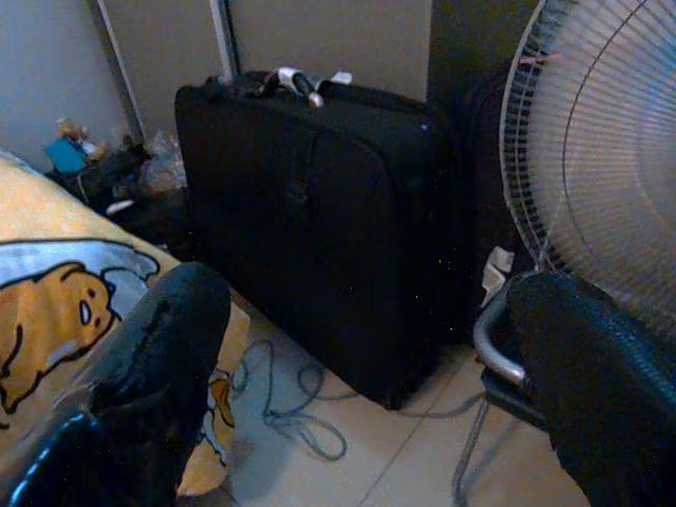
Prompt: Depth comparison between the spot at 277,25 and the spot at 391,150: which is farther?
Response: The spot at 277,25 sits farther back.

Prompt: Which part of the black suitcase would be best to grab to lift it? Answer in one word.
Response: Handle

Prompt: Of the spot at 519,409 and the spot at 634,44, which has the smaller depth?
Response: The spot at 634,44 is closer.

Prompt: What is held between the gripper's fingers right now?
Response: Nothing, it's empty

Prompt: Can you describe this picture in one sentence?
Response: Two dark gripper fingers reach into a cluttered room with a big black suitcase on a tiled floor, a fan on the right and a yellow cartoon-print fabric on the left.

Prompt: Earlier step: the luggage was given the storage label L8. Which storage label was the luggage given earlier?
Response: The luggage was given the label L8.

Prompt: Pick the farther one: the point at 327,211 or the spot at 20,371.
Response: I'd go with the point at 327,211.

